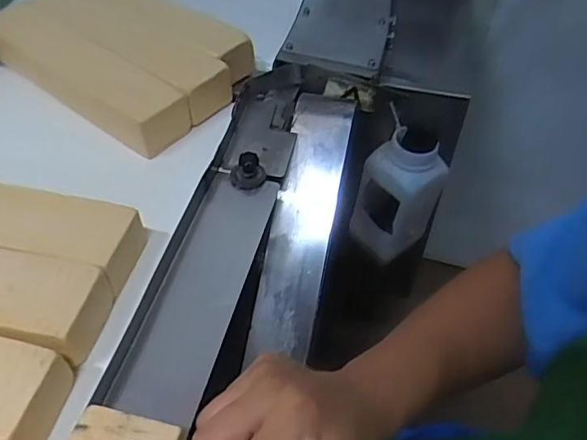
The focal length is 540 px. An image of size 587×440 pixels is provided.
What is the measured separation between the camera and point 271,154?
0.680 metres

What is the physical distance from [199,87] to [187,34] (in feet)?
0.277

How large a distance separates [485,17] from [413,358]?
109.3 cm

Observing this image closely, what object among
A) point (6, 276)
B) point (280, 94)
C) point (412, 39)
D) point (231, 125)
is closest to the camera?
point (6, 276)

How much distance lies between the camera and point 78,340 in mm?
463

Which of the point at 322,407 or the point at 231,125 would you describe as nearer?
the point at 322,407

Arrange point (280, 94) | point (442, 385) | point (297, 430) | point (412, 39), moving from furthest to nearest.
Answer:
point (412, 39) > point (280, 94) > point (442, 385) > point (297, 430)

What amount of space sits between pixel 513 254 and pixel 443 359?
10.8 cm

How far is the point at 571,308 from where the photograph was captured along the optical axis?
0.387 m

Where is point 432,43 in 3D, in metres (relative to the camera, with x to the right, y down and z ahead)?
(0.295, -0.373, 1.151)

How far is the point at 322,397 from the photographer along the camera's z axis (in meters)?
0.296

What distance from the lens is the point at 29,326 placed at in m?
0.450

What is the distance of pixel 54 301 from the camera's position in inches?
18.64

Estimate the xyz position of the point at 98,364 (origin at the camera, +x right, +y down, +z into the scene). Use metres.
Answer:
(-0.175, 0.130, 0.485)

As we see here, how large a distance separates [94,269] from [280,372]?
0.840 feet

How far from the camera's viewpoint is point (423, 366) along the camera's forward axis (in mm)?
363

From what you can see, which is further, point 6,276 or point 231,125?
point 231,125

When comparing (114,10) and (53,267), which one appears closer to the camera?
(53,267)

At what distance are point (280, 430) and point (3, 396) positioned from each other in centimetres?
25.4

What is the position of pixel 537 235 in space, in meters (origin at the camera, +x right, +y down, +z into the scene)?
(0.193, 0.013, 0.429)

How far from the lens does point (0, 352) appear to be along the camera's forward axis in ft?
1.418

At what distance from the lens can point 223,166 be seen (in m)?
0.667

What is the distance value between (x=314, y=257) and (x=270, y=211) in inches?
3.52
